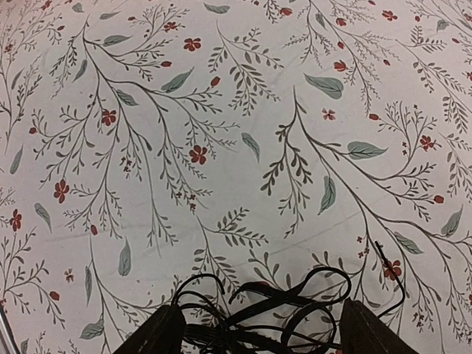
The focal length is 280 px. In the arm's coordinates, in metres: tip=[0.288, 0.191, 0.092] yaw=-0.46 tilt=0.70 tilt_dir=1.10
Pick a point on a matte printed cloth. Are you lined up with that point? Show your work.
Matte printed cloth: pixel (243, 130)
Spot straight below the gripper: (259, 286)
Offset right in the image ≈ -0.009 m
Offset up in the image ≈ 0.110 m
Image right, in the arm's axes = (cos(yaw), sin(yaw)) = (cos(-0.46), sin(-0.46)) = (0.896, -0.444)
Image up, in the arm's axes = (-sin(yaw), cos(yaw)) = (0.444, 0.896)
Move = offset right · image right + offset up · image up = -0.009 · (0.896, -0.444) + 0.110 · (0.444, 0.896) = (0.041, 0.103) m
New position = tip + move = (0.288, 0.191) + (0.041, 0.103) = (0.329, 0.294) m
Distance to move = √(0.041² + 0.103²) = 0.111 m
Lined up (within 0.02 m)? 0.111 ≥ 0.02, so no
